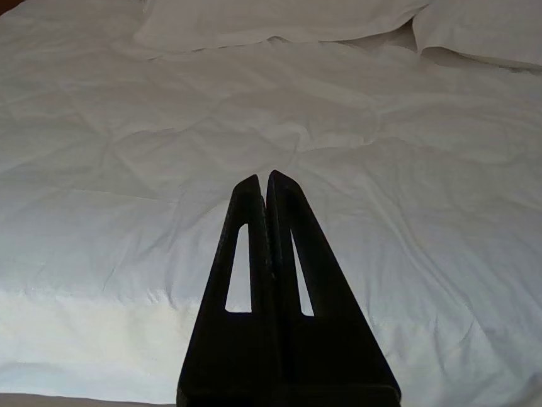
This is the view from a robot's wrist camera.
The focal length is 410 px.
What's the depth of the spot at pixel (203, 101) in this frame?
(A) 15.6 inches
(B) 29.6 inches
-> B
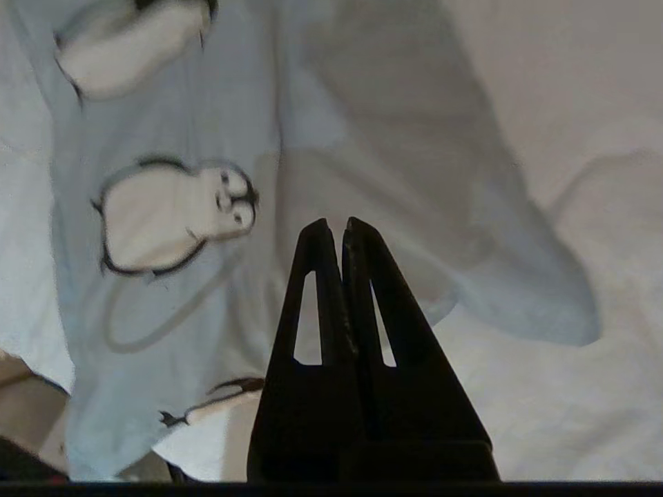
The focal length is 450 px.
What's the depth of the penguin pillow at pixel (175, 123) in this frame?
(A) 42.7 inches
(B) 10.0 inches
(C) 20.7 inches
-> B
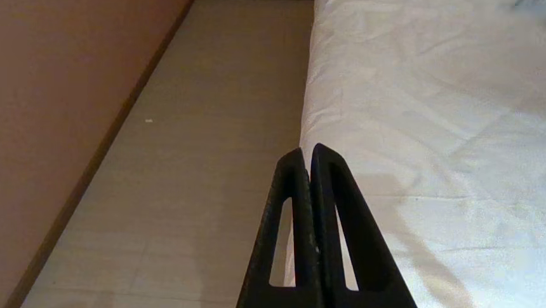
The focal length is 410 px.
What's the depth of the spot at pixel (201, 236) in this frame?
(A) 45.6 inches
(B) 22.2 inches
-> A
